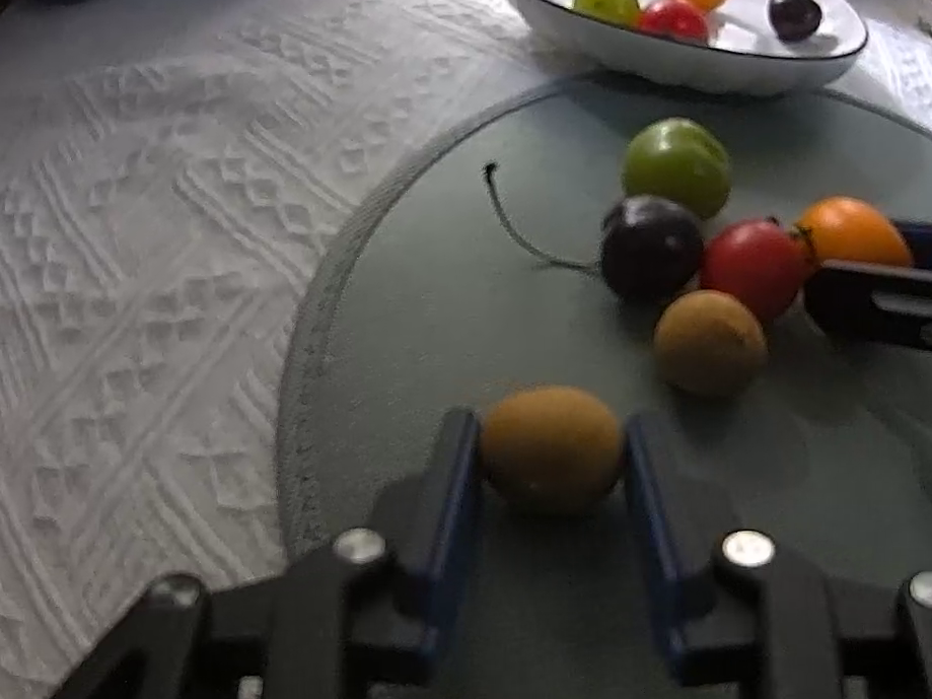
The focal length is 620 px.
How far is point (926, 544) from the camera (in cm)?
12.3
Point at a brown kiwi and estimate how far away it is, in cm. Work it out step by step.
Location: (550, 449)
Edge pixels: (479, 444), (622, 457)
Size in the image = sqrt((622 - 479)**2 + (457 - 444)**2) = 144 px
True size ~ 2.7 cm
Depth = focal length * true size / size in the image = 620 * 2.7 / 144 = 11.6 cm
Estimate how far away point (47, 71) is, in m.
0.22
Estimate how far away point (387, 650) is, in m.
0.07
